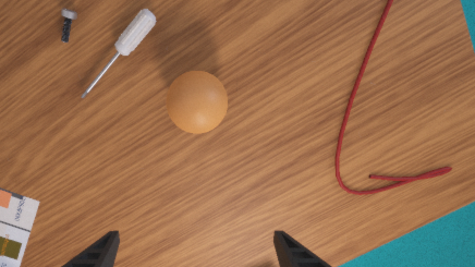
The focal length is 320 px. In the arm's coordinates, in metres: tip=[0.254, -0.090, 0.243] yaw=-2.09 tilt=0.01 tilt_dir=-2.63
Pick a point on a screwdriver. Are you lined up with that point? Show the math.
Screwdriver: pixel (129, 40)
Where the gripper would land: (195, 118)
Offset right in the picture ≈ -0.069 m
Offset up in the picture ≈ 0.069 m
Picture right, in the arm's axes = (cos(yaw), sin(yaw)) = (cos(-2.09), sin(-2.09)) = (-0.496, -0.868)
Picture up, in the arm's axes = (-sin(yaw), cos(yaw)) = (0.868, -0.496)
Move = offset right · picture right + offset up · picture up = -0.069 · (-0.496, -0.868) + 0.069 · (0.868, -0.496) = (0.094, 0.026) m
Goal = tip + move = (0.254, -0.090) + (0.094, 0.026) = (0.348, -0.064) m
Distance to move = √(0.094² + 0.026²) = 0.098 m
Lined up (within 0.02 m)? 0.098 ≥ 0.02, so no
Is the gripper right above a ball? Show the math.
Ball: pixel (196, 101)
Where the gripper would land: (195, 118)
Offset right in the picture ≈ 0.001 m
Offset up in the picture ≈ 0.017 m
Picture right, in the arm's axes = (cos(yaw), sin(yaw)) = (cos(-2.09), sin(-2.09)) = (-0.496, -0.868)
Picture up, in the arm's axes = (-sin(yaw), cos(yaw)) = (0.868, -0.496)
Move = offset right · picture right + offset up · picture up = 0.001 · (-0.496, -0.868) + 0.017 · (0.868, -0.496) = (0.014, -0.009) m
Goal = tip + move = (0.254, -0.090) + (0.014, -0.009) = (0.268, -0.099) m
Distance to move = √(0.014² + (-0.009)²) = 0.017 m
Lined up (within 0.02 m)? 0.017 < 0.02, so yes
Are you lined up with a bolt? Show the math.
Bolt: pixel (67, 23)
Where the gripper would land: (195, 118)
Offset right in the picture ≈ -0.133 m
Offset up in the picture ≈ 0.085 m
Picture right, in the arm's axes = (cos(yaw), sin(yaw)) = (cos(-2.09), sin(-2.09)) = (-0.496, -0.868)
Picture up, in the arm's axes = (-sin(yaw), cos(yaw)) = (0.868, -0.496)
Move = offset right · picture right + offset up · picture up = -0.133 · (-0.496, -0.868) + 0.085 · (0.868, -0.496) = (0.140, 0.073) m
Goal = tip + move = (0.254, -0.090) + (0.140, 0.073) = (0.394, -0.017) m
Distance to move = √(0.140² + 0.073²) = 0.158 m
Lined up (within 0.02 m)? 0.158 ≥ 0.02, so no
